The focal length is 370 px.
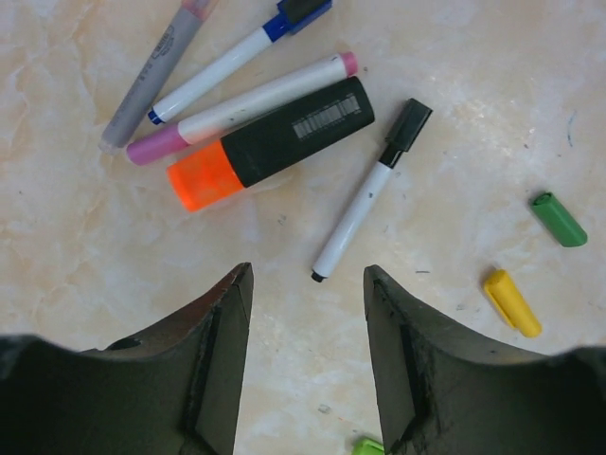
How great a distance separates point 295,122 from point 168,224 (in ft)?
0.298

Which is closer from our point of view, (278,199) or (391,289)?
(391,289)

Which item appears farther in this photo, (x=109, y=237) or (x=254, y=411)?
(x=254, y=411)

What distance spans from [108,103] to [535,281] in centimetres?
25.0

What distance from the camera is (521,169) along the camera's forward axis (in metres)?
0.191

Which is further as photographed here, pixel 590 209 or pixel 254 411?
pixel 254 411

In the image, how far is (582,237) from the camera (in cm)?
18.8

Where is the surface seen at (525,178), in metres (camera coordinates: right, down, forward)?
(0.114, -0.026, 0.192)

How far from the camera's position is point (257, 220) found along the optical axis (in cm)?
20.2

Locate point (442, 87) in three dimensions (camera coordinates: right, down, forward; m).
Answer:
(0.067, -0.070, 0.183)

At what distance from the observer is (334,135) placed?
0.587 ft

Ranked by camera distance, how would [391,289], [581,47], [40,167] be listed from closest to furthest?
1. [391,289]
2. [581,47]
3. [40,167]

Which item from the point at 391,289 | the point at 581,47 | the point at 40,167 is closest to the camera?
the point at 391,289

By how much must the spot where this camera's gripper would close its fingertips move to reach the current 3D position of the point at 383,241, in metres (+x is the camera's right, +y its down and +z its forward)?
(0.040, -0.012, 0.053)

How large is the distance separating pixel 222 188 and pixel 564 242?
0.181 m

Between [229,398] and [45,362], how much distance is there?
0.258 feet

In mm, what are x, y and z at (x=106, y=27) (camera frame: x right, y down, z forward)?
(-100, -100, 182)

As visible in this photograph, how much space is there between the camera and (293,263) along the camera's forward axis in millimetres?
207

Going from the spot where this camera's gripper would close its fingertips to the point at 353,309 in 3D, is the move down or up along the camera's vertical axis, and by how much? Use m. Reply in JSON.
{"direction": "down", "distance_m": 0.028}

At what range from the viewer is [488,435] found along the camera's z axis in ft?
0.178

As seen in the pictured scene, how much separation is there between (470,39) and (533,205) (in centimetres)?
9.0

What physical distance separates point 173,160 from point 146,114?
27 mm

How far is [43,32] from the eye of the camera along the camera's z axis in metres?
0.184

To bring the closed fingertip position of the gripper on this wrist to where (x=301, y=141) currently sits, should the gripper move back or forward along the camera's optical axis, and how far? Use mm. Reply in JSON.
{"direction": "forward", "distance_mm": 29}

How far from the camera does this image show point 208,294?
0.112 m

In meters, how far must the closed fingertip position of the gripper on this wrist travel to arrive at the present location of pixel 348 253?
0.060

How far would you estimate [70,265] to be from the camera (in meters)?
0.213
